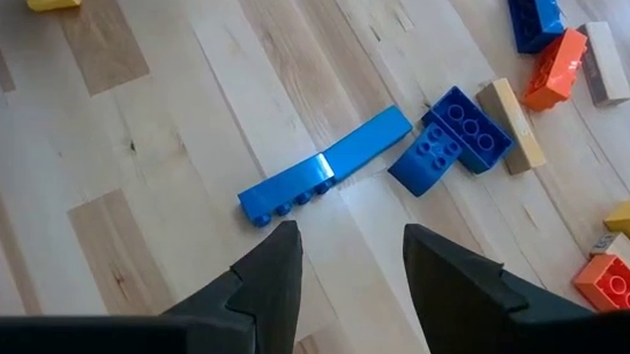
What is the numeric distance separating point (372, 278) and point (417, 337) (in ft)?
0.172

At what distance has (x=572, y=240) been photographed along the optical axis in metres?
0.300

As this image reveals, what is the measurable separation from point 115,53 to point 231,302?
0.951ft

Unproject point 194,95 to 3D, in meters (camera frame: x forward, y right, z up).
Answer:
(0.289, -0.093, 0.063)

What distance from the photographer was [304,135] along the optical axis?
29.2 centimetres

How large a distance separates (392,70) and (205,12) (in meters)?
0.161

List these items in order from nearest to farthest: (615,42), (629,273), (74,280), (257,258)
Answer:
(257,258), (74,280), (629,273), (615,42)

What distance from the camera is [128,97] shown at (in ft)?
0.926

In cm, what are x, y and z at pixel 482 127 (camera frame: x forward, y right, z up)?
(29.3, 13.2, 3.9)

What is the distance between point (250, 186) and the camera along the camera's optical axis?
27.9 centimetres

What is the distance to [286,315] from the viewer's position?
0.275 ft

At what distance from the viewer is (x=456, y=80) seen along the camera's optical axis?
0.319 meters

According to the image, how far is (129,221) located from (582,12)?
44.0cm

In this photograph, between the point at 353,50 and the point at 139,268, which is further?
the point at 353,50

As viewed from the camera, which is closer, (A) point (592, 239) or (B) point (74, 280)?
(B) point (74, 280)

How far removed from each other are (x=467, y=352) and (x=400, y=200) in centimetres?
22.5

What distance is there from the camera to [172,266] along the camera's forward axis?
0.261 metres

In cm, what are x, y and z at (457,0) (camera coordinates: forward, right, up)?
(33.8, 13.0, 16.1)

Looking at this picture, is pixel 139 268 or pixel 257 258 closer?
pixel 257 258

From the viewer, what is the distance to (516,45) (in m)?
0.335

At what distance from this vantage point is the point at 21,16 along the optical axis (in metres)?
0.286

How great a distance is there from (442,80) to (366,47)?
0.232 feet

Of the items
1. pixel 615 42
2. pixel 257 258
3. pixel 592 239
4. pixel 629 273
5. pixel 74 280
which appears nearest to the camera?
pixel 257 258
